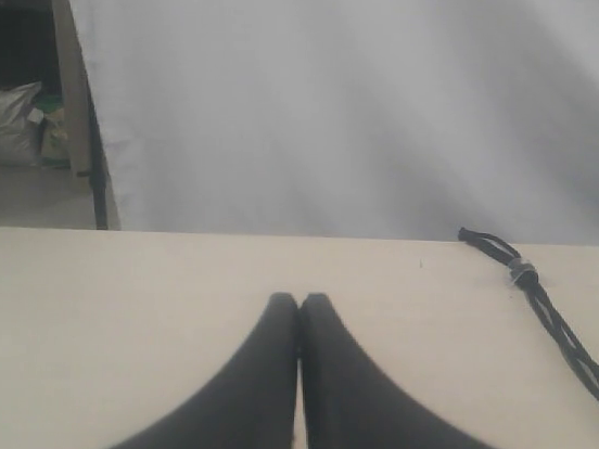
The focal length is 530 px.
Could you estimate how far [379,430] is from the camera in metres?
0.065

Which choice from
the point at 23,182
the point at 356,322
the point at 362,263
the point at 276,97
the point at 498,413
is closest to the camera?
the point at 498,413

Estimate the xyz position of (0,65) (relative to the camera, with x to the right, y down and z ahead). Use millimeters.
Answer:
(-1916, -1021, 3432)

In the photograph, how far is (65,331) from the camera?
0.495 metres

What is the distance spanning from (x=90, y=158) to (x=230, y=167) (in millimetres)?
370

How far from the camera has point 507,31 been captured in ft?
2.337

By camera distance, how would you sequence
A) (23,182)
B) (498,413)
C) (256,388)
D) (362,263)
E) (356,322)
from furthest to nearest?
(23,182), (362,263), (356,322), (498,413), (256,388)

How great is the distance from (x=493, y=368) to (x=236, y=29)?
1.830 ft

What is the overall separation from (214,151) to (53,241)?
272mm

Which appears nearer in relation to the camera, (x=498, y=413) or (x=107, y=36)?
(x=498, y=413)

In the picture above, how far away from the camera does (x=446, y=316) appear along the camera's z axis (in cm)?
55.8

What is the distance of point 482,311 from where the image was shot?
572 mm

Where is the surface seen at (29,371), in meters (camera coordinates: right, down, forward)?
(-0.217, 0.118, 0.443)

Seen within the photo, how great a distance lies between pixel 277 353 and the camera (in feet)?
0.291

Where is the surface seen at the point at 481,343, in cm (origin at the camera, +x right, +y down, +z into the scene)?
(17.2, 11.2, 51.4)

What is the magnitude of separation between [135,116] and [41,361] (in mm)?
473

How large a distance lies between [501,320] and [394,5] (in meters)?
0.435

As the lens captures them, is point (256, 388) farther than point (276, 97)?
No

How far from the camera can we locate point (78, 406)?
16.08 inches

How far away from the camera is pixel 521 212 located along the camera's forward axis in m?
0.802

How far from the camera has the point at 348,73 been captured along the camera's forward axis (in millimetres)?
757

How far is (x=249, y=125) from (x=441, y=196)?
311mm

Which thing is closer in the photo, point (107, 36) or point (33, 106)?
point (107, 36)
